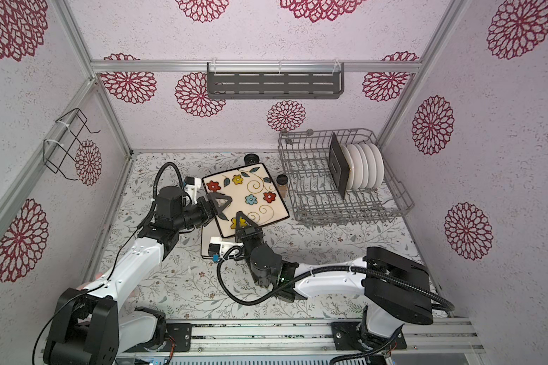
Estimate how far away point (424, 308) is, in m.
0.441
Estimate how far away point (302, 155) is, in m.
1.228
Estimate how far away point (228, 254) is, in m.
0.672
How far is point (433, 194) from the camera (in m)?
0.928
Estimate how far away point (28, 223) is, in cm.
69.4
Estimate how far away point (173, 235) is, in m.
0.636
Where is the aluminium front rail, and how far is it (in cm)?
(172, 337), 74.6 cm
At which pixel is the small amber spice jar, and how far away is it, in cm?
(282, 179), 100.1 cm
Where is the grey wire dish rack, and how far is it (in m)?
(314, 198), 1.062 m
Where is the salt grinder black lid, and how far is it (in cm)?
(249, 158), 104.5 cm
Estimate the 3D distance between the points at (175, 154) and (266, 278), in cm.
79.1
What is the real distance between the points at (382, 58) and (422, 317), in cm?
85.9
